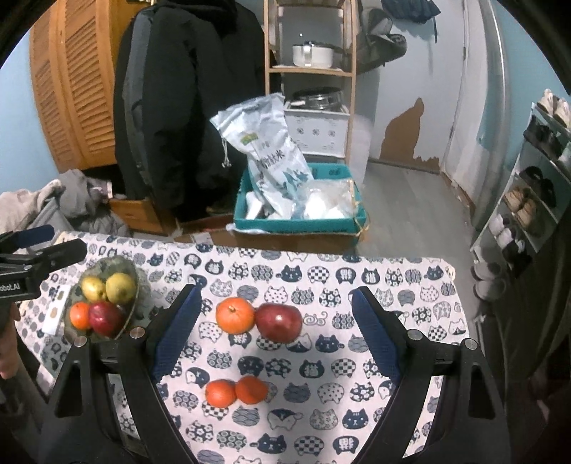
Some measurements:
Quick check: the red apple at [279, 323] wider than 1 inch? -> yes
Tell me how far into the scene the tablecloth at [392, 285] sits, measured from the camera. Measure in inches. -> about 14.9 inches
Depth reading at the red apple at [279, 323] in inches? -> about 11.7 inches
